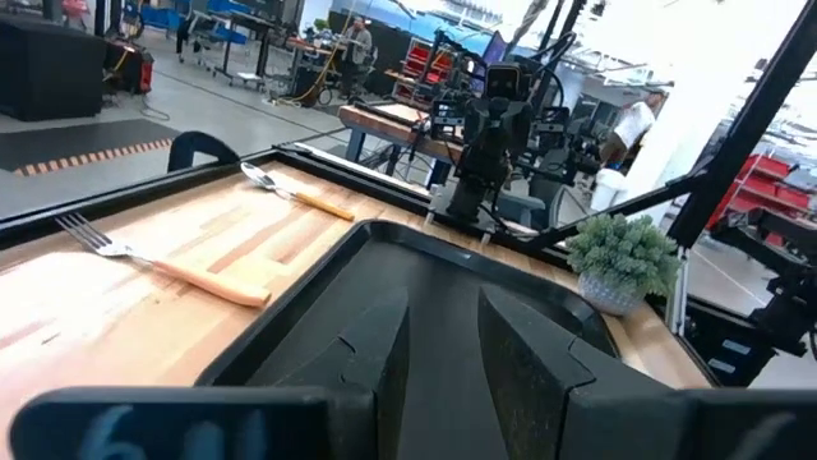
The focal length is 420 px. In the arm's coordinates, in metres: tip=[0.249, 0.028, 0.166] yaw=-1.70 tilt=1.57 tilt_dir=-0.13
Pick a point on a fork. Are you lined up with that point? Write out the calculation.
Fork: at (250, 295)
Where the gripper would land if it went straight down: below the picture
Gap right in the picture ≈ -0.110 m
Gap up in the picture ≈ 0.235 m
Picture right, in the arm's axes = (cos(yaw), sin(yaw)) = (cos(-1.70), sin(-1.70)) = (-0.129, -0.992)
Picture up, in the arm's axes = (-sin(yaw), cos(yaw)) = (0.992, -0.129)
Move = gap right × picture right + gap up × picture up = -0.110 × (-0.129, -0.992) + 0.235 × (0.992, -0.129) = (0.247, 0.079) m
Goal = tip + move = (0.249, 0.028) + (0.247, 0.079) = (0.496, 0.107) m
Distance to move = √(0.247² + 0.079²) = 0.259 m
Lined up (within 0.02 m)? 0.259 ≥ 0.02, so no
